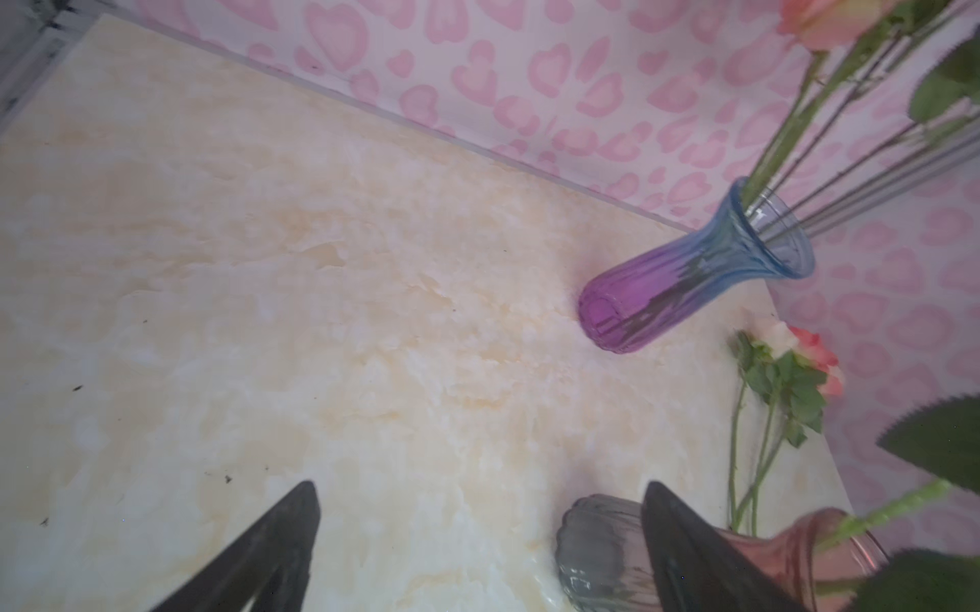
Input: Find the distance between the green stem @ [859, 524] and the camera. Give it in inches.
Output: 7.5 inches
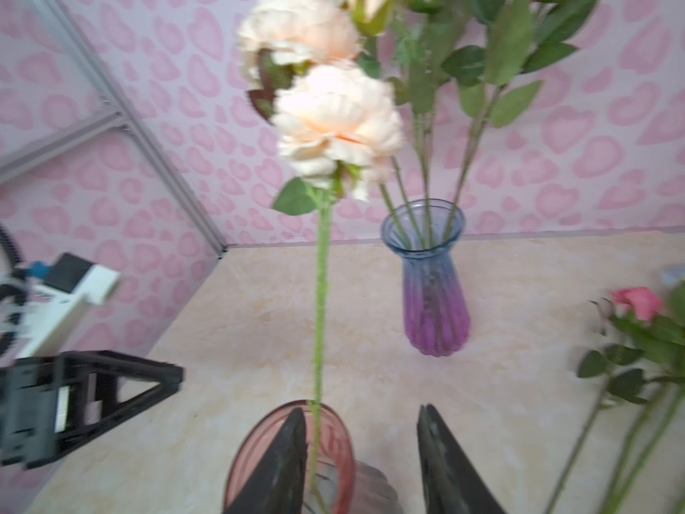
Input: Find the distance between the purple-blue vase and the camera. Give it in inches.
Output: 15.7 inches
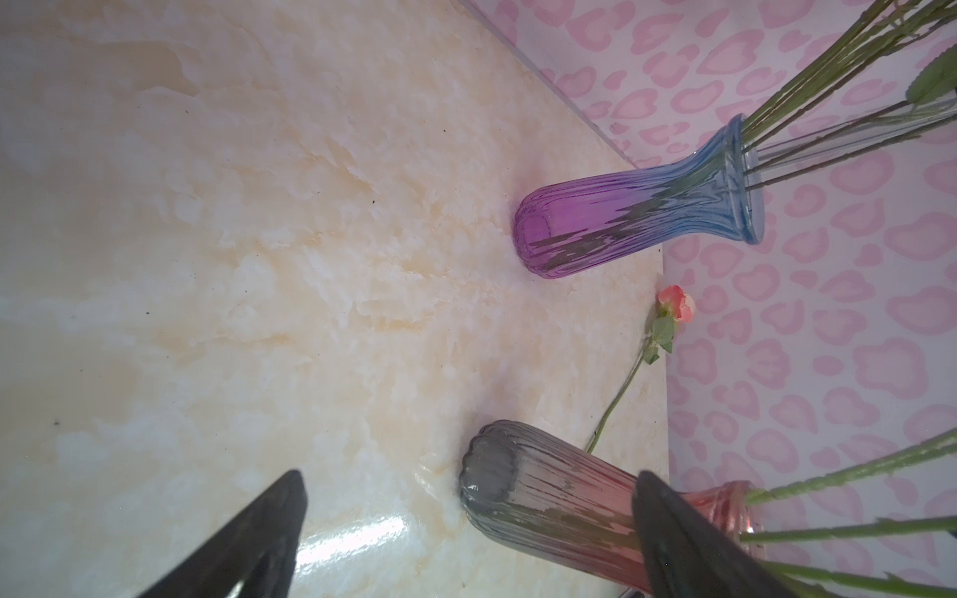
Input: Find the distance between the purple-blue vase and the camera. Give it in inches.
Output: 13.9 inches
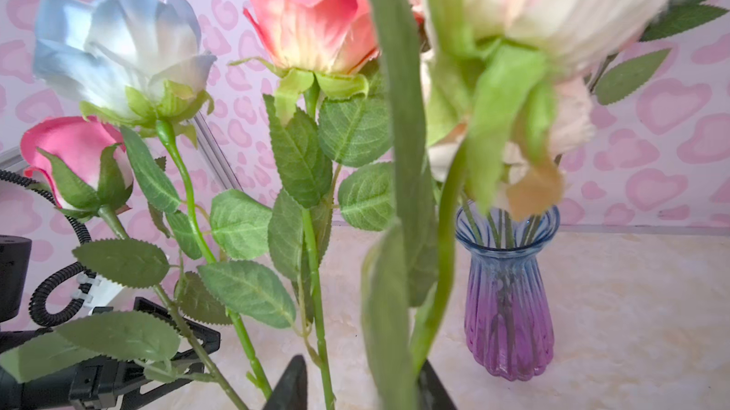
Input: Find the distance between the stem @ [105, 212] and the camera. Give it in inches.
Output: 7.3 inches
